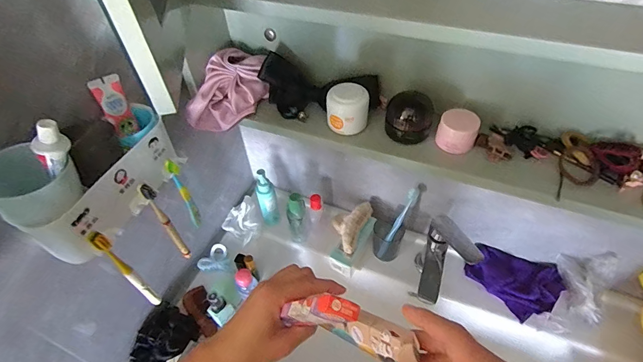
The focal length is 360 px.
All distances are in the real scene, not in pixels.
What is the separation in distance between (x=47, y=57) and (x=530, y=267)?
83.3cm

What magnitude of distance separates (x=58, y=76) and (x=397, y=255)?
643mm

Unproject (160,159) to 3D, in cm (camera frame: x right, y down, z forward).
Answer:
(-21.8, -2.9, 48.4)

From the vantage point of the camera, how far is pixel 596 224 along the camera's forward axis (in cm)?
58.2

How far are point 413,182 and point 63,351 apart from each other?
0.62 metres

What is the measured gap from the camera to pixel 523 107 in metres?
0.49

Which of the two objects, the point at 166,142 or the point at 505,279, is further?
the point at 505,279

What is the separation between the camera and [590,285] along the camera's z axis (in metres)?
0.61

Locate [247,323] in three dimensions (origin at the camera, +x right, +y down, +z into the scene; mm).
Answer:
(-69, 134, 337)

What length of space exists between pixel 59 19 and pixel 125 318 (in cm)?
46.0

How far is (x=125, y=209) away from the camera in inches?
17.83

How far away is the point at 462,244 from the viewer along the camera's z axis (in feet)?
1.98

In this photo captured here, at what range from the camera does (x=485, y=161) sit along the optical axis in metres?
0.49

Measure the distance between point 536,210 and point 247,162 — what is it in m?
0.59

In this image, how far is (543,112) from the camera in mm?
489

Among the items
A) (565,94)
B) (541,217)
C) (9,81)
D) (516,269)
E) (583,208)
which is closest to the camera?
(9,81)

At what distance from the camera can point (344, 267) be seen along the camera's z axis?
71.4 centimetres

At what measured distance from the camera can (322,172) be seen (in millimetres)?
777

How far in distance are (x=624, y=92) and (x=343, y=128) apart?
0.35 metres

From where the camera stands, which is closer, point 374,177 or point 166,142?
point 166,142

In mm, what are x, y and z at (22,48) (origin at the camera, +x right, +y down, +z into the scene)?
(-314, -139, 376)

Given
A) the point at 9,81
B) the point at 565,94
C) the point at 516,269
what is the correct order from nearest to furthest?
the point at 9,81, the point at 565,94, the point at 516,269

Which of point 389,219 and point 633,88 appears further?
point 389,219
